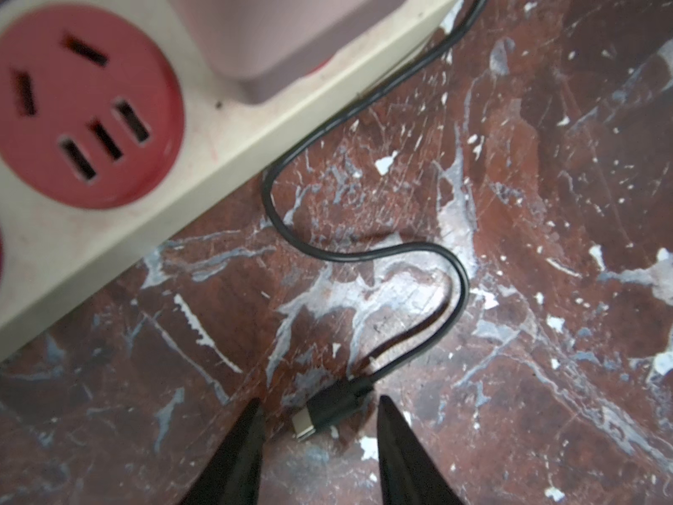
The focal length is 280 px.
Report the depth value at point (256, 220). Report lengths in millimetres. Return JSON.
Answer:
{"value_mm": 90}
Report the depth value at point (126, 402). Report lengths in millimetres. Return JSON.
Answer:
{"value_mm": 87}
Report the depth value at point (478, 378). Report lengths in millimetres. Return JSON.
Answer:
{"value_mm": 111}
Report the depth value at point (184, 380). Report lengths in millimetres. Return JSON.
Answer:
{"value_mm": 90}
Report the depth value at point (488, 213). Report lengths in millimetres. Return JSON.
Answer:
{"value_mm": 105}
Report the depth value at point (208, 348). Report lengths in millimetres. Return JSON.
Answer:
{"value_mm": 91}
